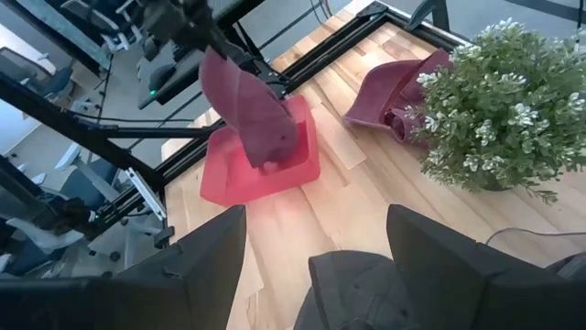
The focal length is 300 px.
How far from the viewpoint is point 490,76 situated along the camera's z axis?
0.274 metres

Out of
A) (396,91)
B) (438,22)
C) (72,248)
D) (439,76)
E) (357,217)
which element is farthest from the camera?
(72,248)

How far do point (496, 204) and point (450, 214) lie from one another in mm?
59

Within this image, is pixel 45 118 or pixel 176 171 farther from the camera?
pixel 176 171

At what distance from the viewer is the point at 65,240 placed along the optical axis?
1.618 metres

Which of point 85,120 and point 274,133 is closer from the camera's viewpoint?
point 274,133

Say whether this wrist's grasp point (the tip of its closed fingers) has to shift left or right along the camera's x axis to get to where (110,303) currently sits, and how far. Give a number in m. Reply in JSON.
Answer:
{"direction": "left", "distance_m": 0.033}

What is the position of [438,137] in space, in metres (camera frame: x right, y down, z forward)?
(0.171, -0.034, 0.344)

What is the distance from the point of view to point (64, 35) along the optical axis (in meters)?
4.411

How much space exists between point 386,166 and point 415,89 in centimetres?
15.4

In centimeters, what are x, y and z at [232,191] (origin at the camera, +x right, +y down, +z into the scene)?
(-11.7, 4.8, 59.2)

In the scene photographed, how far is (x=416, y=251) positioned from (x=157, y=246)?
28.75 inches

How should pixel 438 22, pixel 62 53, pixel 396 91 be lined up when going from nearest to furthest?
pixel 396 91
pixel 438 22
pixel 62 53

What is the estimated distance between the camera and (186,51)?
1.103 metres

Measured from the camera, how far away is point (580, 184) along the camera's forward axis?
1.221 ft

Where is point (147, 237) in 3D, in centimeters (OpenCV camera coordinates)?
(-102.0, 50.4, 211.0)

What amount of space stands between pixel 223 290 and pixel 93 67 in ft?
20.071

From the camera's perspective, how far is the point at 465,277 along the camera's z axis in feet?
0.217

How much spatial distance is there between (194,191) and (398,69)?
1.789ft

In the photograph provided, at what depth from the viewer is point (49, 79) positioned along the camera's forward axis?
4344mm

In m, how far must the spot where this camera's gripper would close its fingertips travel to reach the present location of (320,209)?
0.438

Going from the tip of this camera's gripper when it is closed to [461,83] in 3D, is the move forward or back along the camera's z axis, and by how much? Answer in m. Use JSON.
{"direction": "forward", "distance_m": 0.202}

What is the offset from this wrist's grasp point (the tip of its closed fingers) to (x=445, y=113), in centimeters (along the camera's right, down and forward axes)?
(16.1, -7.8, 21.9)

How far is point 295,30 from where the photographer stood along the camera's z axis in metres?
2.646

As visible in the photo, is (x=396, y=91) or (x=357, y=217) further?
(x=396, y=91)

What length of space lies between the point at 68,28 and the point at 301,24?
3.843 m

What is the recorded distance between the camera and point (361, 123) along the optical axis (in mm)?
546
